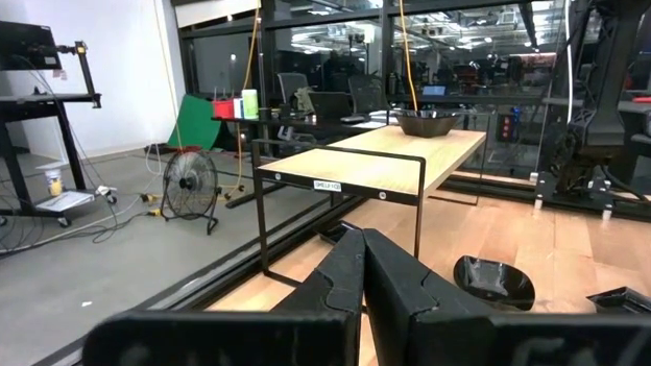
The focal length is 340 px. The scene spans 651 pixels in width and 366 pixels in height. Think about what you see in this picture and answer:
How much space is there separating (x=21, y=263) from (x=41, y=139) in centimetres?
252.4

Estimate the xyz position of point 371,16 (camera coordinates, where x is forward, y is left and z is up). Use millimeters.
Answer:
(3531, -486, 1746)

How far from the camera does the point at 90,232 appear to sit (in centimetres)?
273.9

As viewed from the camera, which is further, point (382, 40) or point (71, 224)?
point (382, 40)

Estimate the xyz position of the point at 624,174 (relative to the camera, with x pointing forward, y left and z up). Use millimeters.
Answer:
(1059, -960, 27)

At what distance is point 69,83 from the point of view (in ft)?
10.178

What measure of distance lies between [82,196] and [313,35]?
2813 mm

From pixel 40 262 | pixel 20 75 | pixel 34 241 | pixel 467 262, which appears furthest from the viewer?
pixel 20 75

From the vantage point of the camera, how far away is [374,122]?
250.0 centimetres

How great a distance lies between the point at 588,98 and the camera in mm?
592

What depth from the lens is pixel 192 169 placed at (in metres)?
2.796

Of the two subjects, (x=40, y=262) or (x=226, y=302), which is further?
(x=40, y=262)

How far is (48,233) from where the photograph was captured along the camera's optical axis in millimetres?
2718

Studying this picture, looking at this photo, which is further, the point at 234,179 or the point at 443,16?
the point at 234,179

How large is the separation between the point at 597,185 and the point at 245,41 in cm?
408.3

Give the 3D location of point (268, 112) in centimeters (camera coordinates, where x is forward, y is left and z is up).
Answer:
(280.6, 46.9, 58.6)

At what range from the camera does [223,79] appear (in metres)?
4.282

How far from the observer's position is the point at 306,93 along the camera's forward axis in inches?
115.73

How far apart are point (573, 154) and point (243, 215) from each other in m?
2.686

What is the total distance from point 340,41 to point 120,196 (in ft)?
9.413

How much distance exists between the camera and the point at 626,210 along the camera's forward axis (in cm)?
59.8

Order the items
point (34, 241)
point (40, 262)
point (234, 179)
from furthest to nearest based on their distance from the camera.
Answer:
point (234, 179), point (34, 241), point (40, 262)

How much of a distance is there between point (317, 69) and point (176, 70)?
6.811ft
